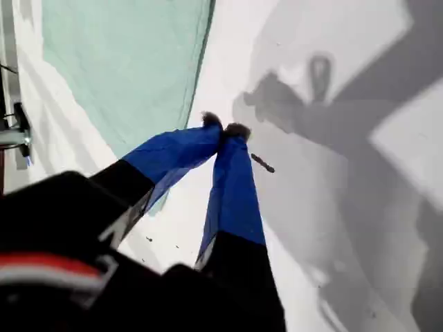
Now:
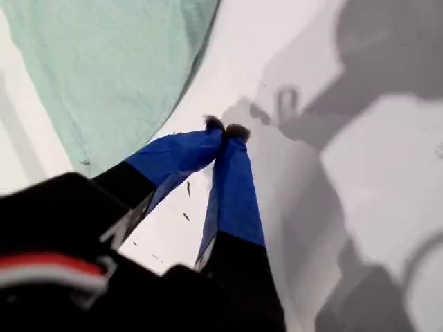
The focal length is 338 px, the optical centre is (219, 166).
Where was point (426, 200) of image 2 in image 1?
out of view
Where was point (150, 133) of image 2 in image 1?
hidden
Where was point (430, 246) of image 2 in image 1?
out of view
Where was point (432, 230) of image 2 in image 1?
out of view
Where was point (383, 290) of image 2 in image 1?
out of view
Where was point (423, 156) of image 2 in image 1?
out of view
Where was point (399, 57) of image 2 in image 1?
out of view
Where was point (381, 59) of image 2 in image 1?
out of view
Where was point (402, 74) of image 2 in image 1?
out of view
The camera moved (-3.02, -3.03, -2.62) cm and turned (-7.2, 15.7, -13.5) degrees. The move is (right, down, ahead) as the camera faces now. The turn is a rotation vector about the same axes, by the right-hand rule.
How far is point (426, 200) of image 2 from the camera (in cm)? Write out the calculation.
Same point in image 1: out of view, so can't triangulate
Estimated depth ≈ 12.9 cm
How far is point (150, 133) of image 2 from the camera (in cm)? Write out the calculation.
Same point in image 1: hidden, so can't triangulate
Estimated depth ≈ 21.1 cm
